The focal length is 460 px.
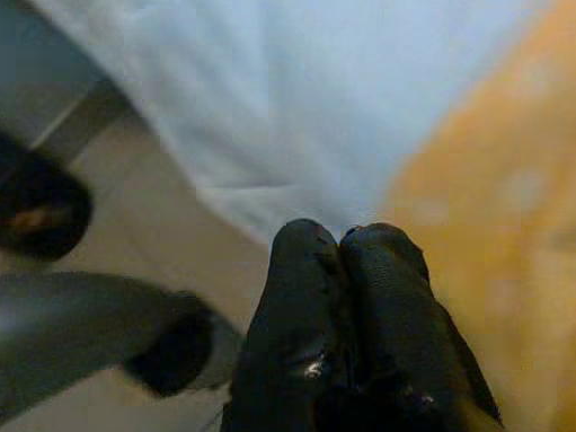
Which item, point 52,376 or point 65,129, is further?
point 65,129

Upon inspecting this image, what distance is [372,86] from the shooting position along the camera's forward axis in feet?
0.52

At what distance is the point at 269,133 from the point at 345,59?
0.155ft

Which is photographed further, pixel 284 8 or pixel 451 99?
pixel 284 8

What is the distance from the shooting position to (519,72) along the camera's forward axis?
127 millimetres

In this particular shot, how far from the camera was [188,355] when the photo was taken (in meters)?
0.48

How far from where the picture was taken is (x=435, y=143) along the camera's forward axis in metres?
0.14

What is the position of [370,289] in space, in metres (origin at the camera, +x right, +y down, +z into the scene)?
(0.013, 0.012, 0.072)

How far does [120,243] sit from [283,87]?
32.50 inches

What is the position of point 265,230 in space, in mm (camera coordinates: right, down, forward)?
(-11, 7, 234)

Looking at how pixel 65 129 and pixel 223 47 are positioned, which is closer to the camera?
pixel 223 47

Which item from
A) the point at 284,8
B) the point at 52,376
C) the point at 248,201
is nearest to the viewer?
the point at 284,8

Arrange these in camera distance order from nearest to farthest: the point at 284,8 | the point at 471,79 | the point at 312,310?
the point at 312,310 < the point at 471,79 < the point at 284,8

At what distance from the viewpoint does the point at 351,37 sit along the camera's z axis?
165 mm

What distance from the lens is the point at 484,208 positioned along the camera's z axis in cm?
13.1

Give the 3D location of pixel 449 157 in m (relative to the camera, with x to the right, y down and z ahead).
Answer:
(0.049, -0.018, 0.139)

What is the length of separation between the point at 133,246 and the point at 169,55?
2.416ft

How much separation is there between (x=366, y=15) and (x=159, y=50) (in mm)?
127

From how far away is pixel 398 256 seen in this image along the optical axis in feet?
0.27

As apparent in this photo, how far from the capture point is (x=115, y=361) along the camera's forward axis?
0.42m

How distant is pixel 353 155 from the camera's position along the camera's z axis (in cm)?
16.6

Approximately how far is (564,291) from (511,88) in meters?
0.06
